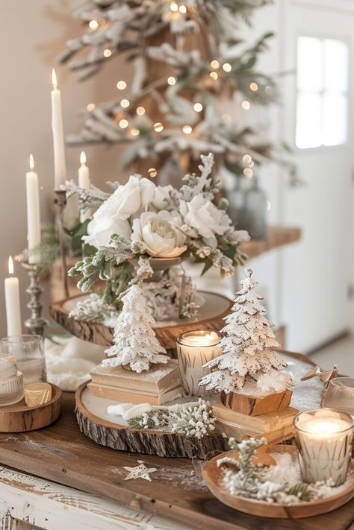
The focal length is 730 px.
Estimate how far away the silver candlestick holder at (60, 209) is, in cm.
150.8
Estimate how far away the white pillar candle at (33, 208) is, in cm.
146.7
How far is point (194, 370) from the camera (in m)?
1.189
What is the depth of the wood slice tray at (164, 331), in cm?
133.4
